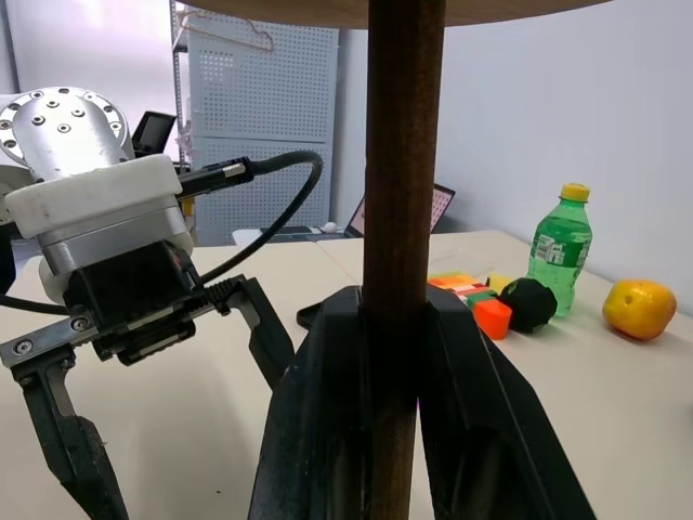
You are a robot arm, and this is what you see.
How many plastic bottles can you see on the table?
One
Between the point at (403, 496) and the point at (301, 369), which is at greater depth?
point at (403, 496)
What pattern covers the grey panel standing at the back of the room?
Rows of small holes
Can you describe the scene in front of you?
My black gripper fingers are around a dark brown wooden rod that rises to a round wooden piece at the top of the view. Behind it is a pale table with a green bottle, a yellow-orange fruit, some colourful items and a laptop. Another robot arm with a black gripper is on the left, and there is a grey panel against the back.
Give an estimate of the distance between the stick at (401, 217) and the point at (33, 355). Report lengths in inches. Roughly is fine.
6
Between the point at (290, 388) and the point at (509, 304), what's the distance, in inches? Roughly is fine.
17
